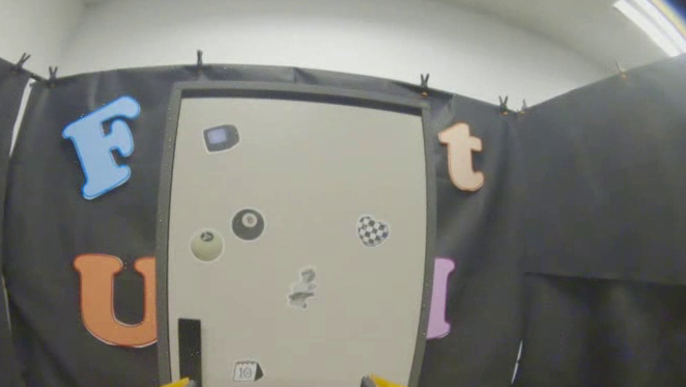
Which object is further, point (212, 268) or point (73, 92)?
point (73, 92)

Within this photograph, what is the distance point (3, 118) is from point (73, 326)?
0.80 meters

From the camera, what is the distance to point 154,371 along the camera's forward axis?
66.5 centimetres

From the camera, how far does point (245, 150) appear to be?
43.6 cm

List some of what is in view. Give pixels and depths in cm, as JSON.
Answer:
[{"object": "handle", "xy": [188, 347], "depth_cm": 35.8}, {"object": "shoe cabinet", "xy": [295, 298], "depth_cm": 41.0}]

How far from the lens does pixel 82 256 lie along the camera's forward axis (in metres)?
0.70

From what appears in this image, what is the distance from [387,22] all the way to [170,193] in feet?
4.49

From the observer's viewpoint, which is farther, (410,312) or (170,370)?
(410,312)

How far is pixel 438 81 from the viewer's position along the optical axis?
4.136 feet

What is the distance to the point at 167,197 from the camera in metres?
0.40

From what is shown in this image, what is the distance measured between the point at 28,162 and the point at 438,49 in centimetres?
165.6

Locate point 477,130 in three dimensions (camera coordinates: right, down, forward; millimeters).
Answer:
(482, -270, 1098)

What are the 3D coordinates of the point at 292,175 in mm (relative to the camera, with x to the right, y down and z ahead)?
(-66, -28, 445)

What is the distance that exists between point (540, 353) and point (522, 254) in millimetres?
394

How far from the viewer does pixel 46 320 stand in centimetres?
59.3

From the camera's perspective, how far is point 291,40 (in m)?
1.17

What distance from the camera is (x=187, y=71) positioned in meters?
0.97
